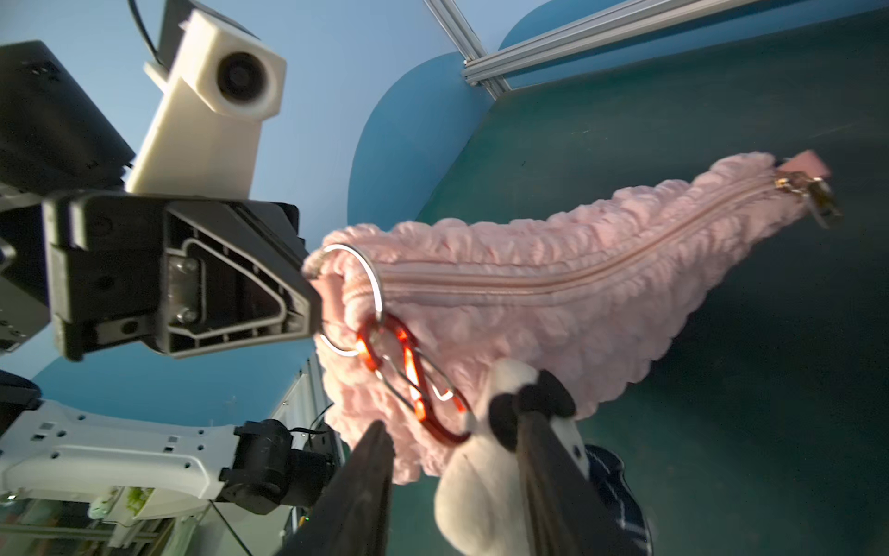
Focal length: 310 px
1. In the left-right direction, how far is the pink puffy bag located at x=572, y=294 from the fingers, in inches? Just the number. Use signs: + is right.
2.4
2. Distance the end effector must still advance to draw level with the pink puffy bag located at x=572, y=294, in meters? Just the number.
0.066
